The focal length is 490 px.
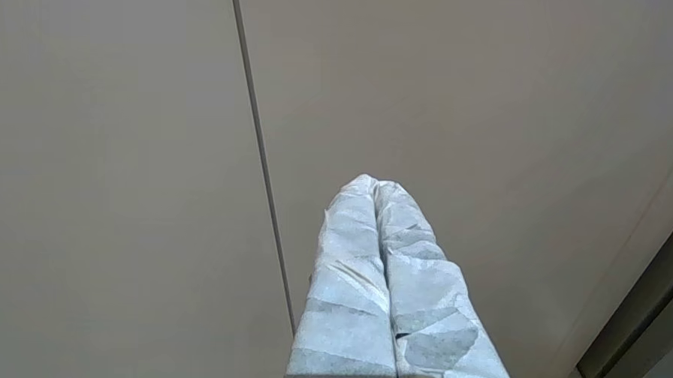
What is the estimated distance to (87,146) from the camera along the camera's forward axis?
47.3cm

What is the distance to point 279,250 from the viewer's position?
61.1 cm

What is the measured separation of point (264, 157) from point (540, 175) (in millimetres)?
318

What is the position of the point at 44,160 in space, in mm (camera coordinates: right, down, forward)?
(-289, -27, 479)

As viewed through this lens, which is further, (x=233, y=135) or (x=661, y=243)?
(x=661, y=243)

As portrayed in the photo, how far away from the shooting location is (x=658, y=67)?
1.601ft

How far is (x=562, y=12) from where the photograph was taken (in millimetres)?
439

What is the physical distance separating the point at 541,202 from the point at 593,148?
87 mm

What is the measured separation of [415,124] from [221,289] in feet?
1.117

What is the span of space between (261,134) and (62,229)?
0.258 m

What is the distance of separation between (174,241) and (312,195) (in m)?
0.177

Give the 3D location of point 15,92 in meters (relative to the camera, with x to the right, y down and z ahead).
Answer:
(-0.282, -0.084, 0.429)

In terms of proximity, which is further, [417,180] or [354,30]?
[417,180]

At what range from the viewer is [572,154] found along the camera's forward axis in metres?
0.553

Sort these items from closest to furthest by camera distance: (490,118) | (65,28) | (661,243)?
(65,28) → (490,118) → (661,243)

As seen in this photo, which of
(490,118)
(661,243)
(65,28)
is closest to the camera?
(65,28)

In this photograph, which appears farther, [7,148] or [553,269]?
[553,269]

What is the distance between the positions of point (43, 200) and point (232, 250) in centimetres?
21.2

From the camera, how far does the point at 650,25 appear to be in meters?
0.456

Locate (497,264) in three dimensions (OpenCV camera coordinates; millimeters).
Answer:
(225, 106, 677)

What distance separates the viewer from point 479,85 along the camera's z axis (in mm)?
480

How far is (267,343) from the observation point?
0.752 m

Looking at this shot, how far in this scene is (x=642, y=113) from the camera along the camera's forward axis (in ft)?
1.723
